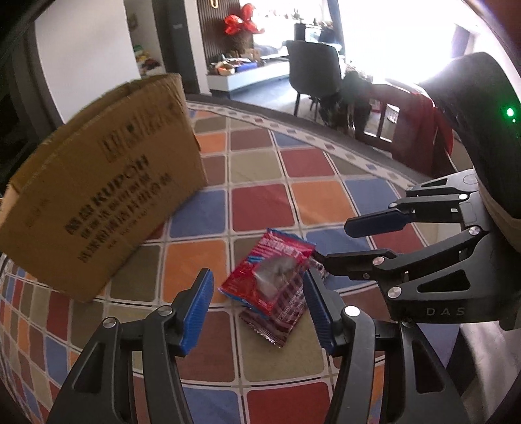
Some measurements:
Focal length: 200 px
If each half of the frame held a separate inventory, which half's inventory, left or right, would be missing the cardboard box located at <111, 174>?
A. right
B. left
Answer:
A
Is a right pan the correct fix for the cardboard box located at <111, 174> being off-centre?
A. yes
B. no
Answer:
B
